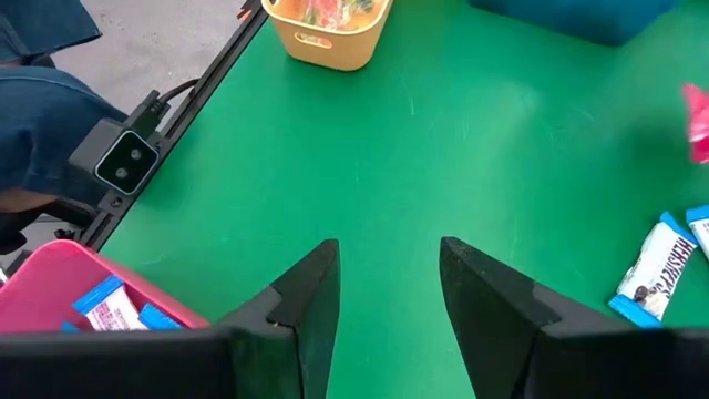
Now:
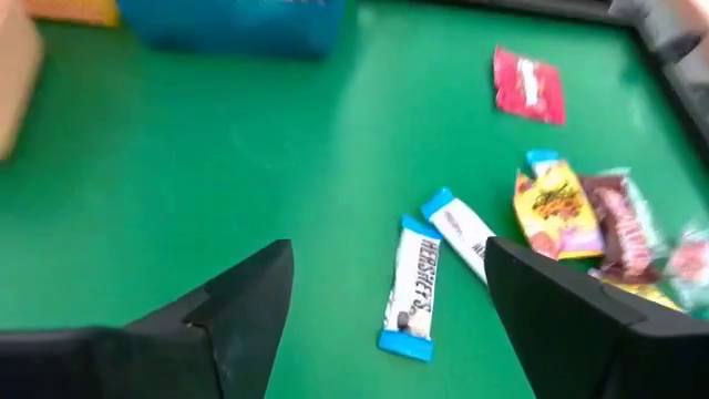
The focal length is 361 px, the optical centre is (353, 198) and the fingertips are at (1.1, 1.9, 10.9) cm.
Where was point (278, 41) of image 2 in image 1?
[586, 22]
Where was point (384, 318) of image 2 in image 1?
[618, 285]
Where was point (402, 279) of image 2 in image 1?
[647, 262]
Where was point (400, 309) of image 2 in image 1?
[641, 284]
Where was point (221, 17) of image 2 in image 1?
[541, 0]
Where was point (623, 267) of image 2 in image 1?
out of view
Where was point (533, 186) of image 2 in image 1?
out of view
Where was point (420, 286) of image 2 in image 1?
[665, 274]
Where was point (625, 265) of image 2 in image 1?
out of view
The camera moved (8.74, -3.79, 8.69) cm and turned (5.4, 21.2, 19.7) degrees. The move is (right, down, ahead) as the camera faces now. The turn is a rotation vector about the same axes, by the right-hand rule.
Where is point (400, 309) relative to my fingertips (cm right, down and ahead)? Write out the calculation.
Same point in image 1: (641, 284)
Lens distortion: small
Corrected for the turn = (641, 284) rotated by (-5.4, -21.2, -19.7) degrees = (484, 236)
Shift in x = 484 − 400 = 84 px
Pixels from centre = 484 − 353 = 131 px
Depth = (focal length × move right − pixels from centre × move ahead) / shift = (361 × 8.74 − 131 × 8.69) / 84 = (3155.14 − 1138.39) / 84 = 2016.75 / 84 = 24.0 cm
Right of the camera = (x − centre x) × depth / focal length = (400 − 353) × 24.0 / 361 = 3.1 cm
Down from the camera = (y − centre y) × depth / focal length = (309 − 198) × 24.0 / 361 = 7.4 cm
From the fingertips = (right, down, depth) − fingertips = (3.1, 7.4, 24.0) − (1.1, 1.9, 10.9) = (2.0, 5.5, 13.1) cm
Is that point where the fingertips would close? no
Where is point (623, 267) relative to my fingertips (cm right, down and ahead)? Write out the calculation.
Same point in image 1: out of view, so can't triangulate
Depth by eye ≈ 26.6 cm
Right of the camera ≈ 20.2 cm
Down from the camera ≈ 5.2 cm
From the fingertips = (right, down, depth) − fingertips = (20.2, 5.2, 26.6) − (1.1, 1.9, 10.9) = (19.1, 3.3, 15.7) cm
Is that point where the fingertips would close? no
